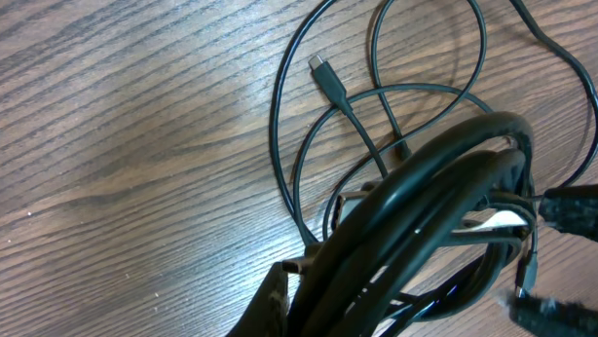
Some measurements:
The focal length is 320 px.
I want the depth gap: how far behind the surface at x=79, y=228 is the surface at x=489, y=74 in cm? -> 4.8 centimeters.
I want the depth gap: how far behind the surface at x=236, y=264 is the surface at x=550, y=294 in cm? -> 9.1 centimeters.
I want the depth gap: how far behind the surface at x=10, y=158 is the surface at x=499, y=24 in cm? -> 5.7 centimeters.
What is the direct line distance between the surface at x=155, y=266 and the surface at x=499, y=24 in cm? -> 29.4 centimeters.
What's the range from the camera to the surface at x=155, y=266 in cm? -> 20.5 centimeters.
How far is the surface at x=489, y=74 located from the surface at x=79, y=228 in cm? -> 29.8 centimeters.
Distance of the surface at x=10, y=158 relative to the surface at x=236, y=264 in cm? -> 14.3 centimeters.
